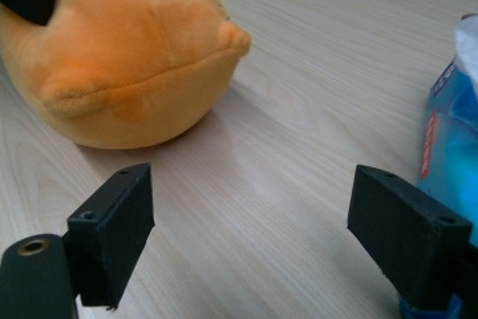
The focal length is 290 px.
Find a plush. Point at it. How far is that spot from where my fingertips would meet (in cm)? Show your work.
Where the fingertips would meet: pixel (245, 176), depth ≈ 11.2 cm
Plush: pixel (120, 71), depth ≈ 13.7 cm
Ahead = object depth - fingertip depth = 13.7 - 11.2 = 2.5 cm
Right of the fingertips ≈ -5.8 cm
Down from the fingertips ≈ -4.9 cm
Distance = √(ahead² + right² + down²) = √(2.5² + (-5.8)² + (-4.9)²) = 8.0 cm
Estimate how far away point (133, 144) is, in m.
0.170
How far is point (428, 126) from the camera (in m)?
0.183
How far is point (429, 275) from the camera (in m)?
0.066
